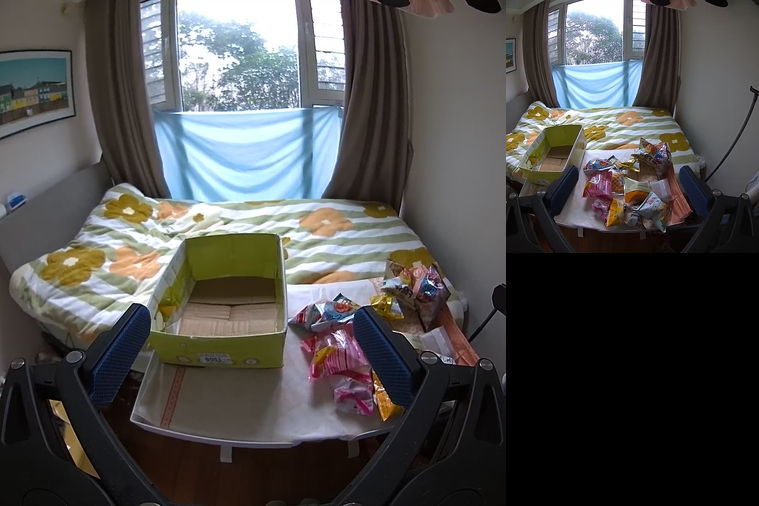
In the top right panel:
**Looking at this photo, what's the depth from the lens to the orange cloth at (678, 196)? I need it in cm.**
32cm from the camera.

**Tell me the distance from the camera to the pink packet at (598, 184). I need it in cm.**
Roughly 35cm from the viewpoint.

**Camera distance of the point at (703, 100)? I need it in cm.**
It's roughly 92cm from the lens.

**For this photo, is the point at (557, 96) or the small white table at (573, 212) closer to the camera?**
The small white table at (573, 212) is in front.

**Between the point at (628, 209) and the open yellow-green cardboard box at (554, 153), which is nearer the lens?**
The point at (628, 209) is closer.

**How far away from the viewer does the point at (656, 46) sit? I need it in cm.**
Approximately 118cm.

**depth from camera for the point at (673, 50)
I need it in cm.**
Roughly 121cm from the viewpoint.

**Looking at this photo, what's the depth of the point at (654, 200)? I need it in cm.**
The point at (654, 200) sits about 30cm away.

